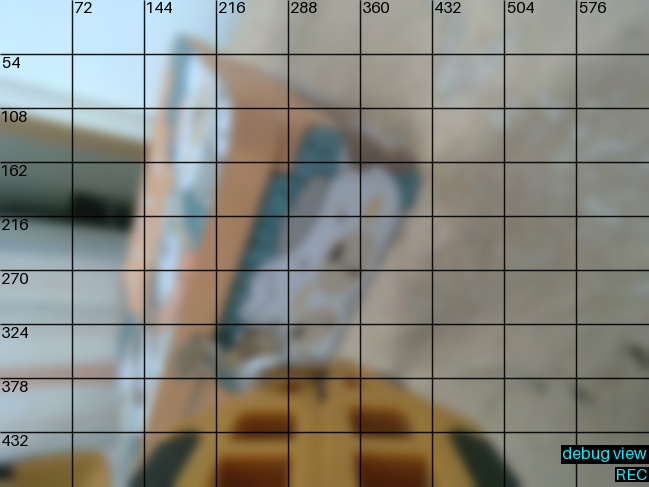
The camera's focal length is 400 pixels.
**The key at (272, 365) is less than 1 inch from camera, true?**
Nope

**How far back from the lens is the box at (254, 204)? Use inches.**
The depth is 4.5 inches.

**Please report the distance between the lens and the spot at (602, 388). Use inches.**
Roughly 3.5 inches.

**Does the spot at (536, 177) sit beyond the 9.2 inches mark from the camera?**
Nope

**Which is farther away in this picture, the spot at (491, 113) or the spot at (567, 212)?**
The spot at (491, 113) is the more distant one.

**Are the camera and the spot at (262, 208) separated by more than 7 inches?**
Nope

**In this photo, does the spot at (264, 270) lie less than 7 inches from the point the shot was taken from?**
Yep

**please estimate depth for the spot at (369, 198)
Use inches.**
5.3 inches, roughly.

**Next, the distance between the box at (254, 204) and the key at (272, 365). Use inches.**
Looks like 2.0 inches.

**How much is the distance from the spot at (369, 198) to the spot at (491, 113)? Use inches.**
I'd say 1.8 inches.

